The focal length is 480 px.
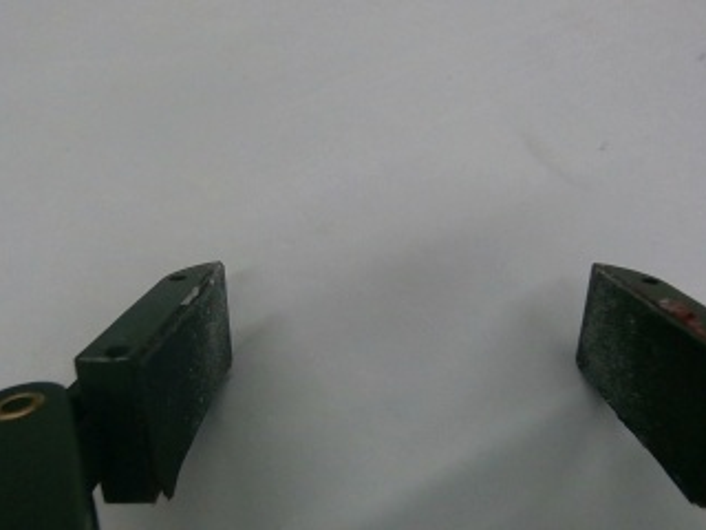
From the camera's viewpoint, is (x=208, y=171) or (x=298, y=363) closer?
(x=298, y=363)

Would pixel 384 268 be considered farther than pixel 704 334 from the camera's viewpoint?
Yes

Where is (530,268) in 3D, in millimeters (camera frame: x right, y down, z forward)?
(44, 1, 118)

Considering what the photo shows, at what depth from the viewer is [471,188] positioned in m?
0.129

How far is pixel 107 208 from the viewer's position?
0.423 ft

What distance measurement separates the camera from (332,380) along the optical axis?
0.347ft

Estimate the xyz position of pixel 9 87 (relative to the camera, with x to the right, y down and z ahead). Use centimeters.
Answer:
(-10.9, -5.6, 15.2)

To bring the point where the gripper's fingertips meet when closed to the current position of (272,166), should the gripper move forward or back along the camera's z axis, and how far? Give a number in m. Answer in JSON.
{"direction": "forward", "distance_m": 0.021}

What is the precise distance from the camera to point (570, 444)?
9.8 cm

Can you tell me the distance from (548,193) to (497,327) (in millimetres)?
43

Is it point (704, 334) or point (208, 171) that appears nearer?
point (704, 334)

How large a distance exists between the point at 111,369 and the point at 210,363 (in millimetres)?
24

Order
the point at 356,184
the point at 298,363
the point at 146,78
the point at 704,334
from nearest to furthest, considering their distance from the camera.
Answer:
the point at 704,334
the point at 298,363
the point at 356,184
the point at 146,78

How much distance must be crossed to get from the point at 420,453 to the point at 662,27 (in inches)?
6.31

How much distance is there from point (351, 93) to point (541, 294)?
0.268 ft

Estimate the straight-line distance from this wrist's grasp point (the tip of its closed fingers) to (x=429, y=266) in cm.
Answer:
1.2

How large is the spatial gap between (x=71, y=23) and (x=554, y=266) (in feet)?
0.579

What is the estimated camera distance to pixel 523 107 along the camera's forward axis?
0.142 m

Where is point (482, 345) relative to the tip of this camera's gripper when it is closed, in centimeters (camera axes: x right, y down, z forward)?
(1.9, 1.1, -0.5)

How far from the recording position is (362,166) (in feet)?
0.437

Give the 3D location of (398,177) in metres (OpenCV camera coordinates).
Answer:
(0.012, -0.024, 0.131)

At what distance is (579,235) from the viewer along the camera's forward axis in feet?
0.399

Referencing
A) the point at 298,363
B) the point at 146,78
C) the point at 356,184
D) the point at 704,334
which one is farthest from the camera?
the point at 146,78

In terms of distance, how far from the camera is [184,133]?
5.54 inches

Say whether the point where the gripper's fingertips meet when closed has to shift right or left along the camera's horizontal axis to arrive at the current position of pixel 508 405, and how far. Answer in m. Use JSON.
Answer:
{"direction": "right", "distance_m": 0.023}

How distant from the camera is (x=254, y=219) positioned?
12.6 centimetres
